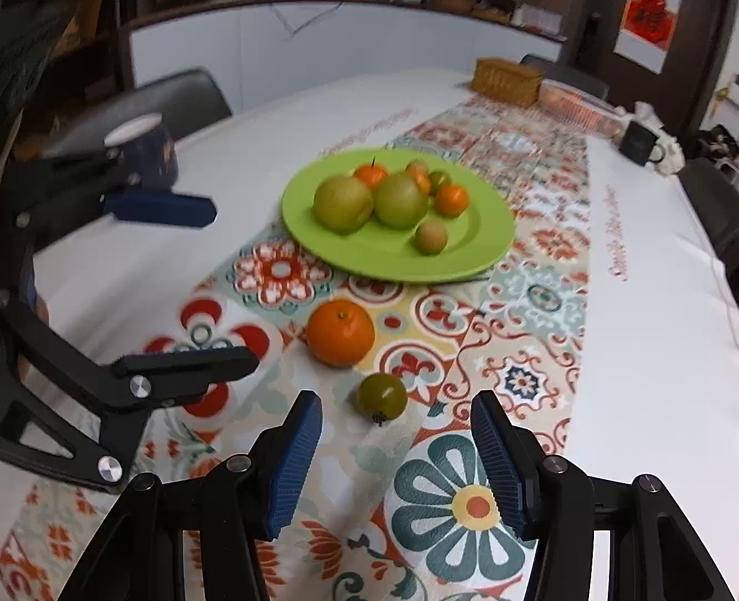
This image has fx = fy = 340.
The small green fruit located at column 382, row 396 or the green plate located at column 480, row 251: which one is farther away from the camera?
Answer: Of the small green fruit located at column 382, row 396 and the green plate located at column 480, row 251, the more distant from the viewpoint is the green plate.
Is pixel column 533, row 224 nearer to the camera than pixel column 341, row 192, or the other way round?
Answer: Of pixel column 341, row 192 and pixel column 533, row 224, the lower depth value goes to pixel column 341, row 192.
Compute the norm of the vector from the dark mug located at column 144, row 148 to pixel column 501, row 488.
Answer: Going straight from the dark mug located at column 144, row 148 to pixel column 501, row 488 covers 41.8cm.
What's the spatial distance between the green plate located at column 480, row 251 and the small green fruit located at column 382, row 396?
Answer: The estimated distance from the small green fruit located at column 382, row 396 to the green plate located at column 480, row 251 is 15.8cm.
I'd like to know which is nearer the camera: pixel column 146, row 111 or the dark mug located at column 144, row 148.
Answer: Depth-wise, of pixel column 146, row 111 and the dark mug located at column 144, row 148, the nearer is the dark mug located at column 144, row 148.
